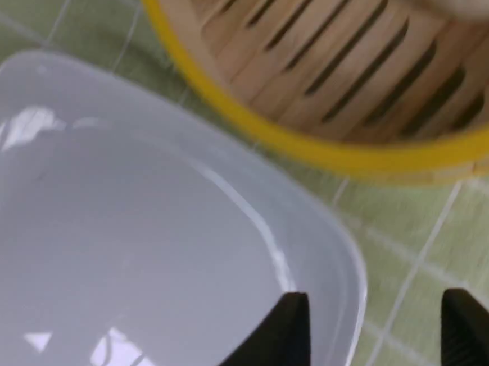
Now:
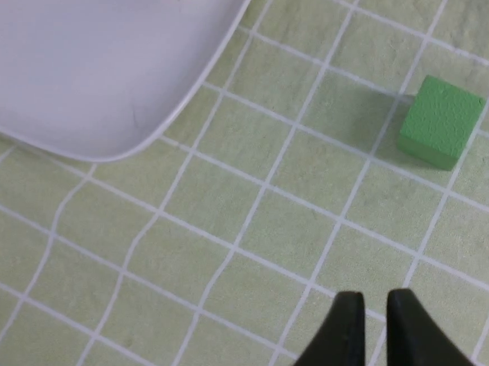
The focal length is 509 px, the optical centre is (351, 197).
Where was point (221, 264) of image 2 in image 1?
out of view
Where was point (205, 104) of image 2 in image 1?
out of view
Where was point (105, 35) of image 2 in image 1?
out of view
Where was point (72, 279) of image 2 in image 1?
out of view
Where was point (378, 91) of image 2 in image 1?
out of view
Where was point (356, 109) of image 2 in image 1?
out of view
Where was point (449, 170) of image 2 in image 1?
out of view
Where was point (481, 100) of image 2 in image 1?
out of view
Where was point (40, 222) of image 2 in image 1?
out of view
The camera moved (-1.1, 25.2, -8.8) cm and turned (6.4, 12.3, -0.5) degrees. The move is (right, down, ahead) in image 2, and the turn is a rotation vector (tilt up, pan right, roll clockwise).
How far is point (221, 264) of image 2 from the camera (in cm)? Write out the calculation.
Same point in image 1: out of view, so can't triangulate
Estimated depth ≈ 29.8 cm
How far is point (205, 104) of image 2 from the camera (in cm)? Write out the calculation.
Same point in image 1: out of view, so can't triangulate
Estimated depth ≈ 31.4 cm
